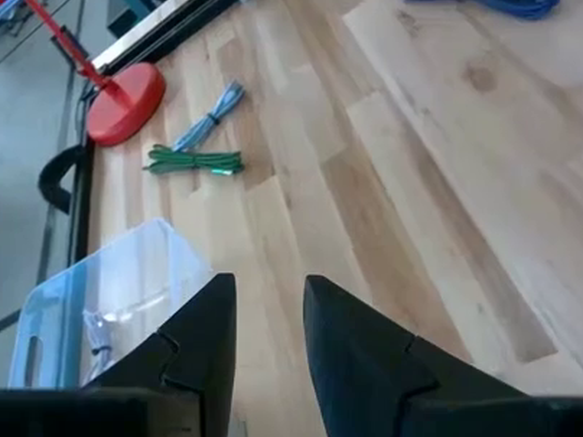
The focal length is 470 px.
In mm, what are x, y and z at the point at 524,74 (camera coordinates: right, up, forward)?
(187, 117, 406)

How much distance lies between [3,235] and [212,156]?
281.8 cm

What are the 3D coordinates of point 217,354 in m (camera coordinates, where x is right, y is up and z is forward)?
(-0.011, -0.021, 0.070)

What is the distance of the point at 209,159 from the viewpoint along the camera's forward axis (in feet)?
1.75

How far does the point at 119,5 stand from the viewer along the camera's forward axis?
2178 millimetres

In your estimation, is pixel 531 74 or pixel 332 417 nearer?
pixel 332 417

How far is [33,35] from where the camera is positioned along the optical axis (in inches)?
185.56

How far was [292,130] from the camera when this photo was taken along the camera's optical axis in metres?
0.51

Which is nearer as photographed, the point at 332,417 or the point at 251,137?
the point at 332,417

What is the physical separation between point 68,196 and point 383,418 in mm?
714

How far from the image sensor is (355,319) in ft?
0.27

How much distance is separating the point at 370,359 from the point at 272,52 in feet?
1.93

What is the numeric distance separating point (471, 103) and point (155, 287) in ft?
1.15

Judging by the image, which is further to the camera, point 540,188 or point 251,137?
point 251,137

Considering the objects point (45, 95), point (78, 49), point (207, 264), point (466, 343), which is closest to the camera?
point (466, 343)

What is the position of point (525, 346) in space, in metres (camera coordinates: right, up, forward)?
(0.142, -0.079, 0.304)

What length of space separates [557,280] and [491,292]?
38mm

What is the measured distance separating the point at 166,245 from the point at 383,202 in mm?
211

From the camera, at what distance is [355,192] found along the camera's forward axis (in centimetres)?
42.7

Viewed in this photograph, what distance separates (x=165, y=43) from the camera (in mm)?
758

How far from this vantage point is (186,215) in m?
0.53

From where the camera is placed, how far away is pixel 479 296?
1.087 feet

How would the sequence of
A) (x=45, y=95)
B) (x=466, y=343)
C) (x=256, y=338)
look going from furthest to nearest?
(x=45, y=95)
(x=256, y=338)
(x=466, y=343)
